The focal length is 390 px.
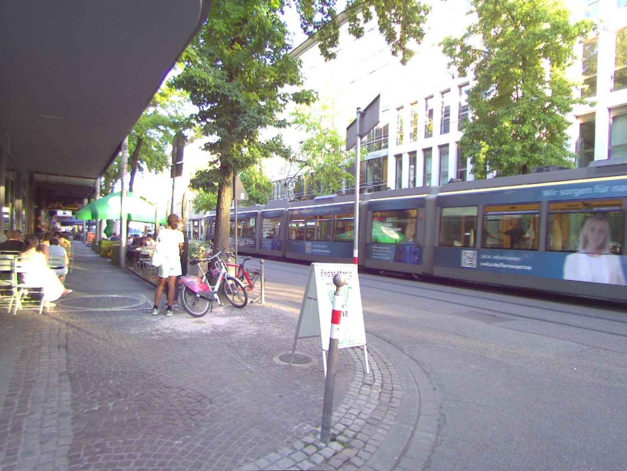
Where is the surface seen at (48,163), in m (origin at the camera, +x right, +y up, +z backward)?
(-9.42, 2.45, -13.21)

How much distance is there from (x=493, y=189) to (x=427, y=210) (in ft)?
7.91

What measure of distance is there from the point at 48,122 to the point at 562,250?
12439 millimetres

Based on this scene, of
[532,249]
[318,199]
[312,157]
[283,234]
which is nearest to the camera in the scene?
[532,249]

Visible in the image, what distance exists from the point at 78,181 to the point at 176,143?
11.8 m

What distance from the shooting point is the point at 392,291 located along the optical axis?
1057 cm

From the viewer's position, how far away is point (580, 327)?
275 inches

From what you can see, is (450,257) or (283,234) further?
(283,234)

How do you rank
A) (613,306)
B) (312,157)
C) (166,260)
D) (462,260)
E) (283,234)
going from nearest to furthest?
(166,260), (613,306), (462,260), (283,234), (312,157)

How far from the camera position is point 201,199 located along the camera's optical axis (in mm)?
52324

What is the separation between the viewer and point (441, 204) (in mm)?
13055

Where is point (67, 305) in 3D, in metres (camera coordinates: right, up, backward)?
(-4.24, -1.15, -6.42)

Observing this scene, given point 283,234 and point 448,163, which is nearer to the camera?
point 283,234

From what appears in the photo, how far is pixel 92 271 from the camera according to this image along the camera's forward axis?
11.8m

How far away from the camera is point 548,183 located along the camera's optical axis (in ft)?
34.1

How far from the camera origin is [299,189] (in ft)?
134

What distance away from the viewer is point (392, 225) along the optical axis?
1480 centimetres

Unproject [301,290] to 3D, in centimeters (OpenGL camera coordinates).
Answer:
(-14, -59, -431)

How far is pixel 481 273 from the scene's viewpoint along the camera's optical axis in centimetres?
1187

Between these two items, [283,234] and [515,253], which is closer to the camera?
[515,253]

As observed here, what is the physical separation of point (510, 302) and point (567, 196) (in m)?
3.08

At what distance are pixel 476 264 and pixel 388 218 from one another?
13.0 feet

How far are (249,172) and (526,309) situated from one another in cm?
3472
